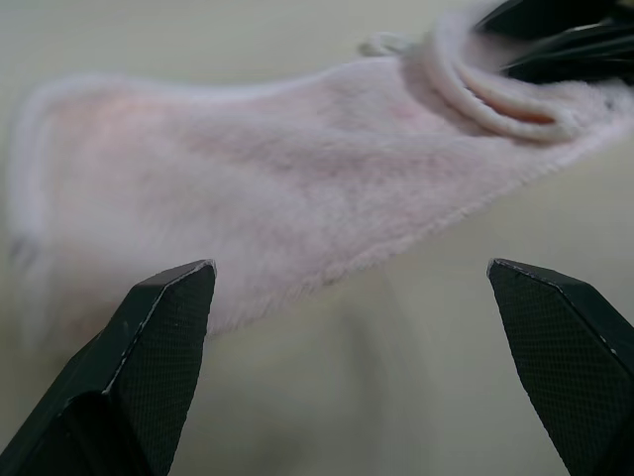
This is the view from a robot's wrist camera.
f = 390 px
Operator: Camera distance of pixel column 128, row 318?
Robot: about 6.6 centimeters
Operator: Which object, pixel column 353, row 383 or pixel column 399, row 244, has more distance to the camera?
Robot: pixel column 399, row 244
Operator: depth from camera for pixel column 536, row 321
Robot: about 8.1 centimeters
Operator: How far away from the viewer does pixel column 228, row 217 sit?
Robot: about 14.6 centimeters
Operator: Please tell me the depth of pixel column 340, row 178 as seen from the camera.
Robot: about 16.8 centimeters
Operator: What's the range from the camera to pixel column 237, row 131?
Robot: about 17.0 centimeters
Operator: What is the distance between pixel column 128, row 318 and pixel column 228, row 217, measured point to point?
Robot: about 8.3 centimeters
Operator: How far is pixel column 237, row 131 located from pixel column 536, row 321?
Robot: about 13.6 centimeters
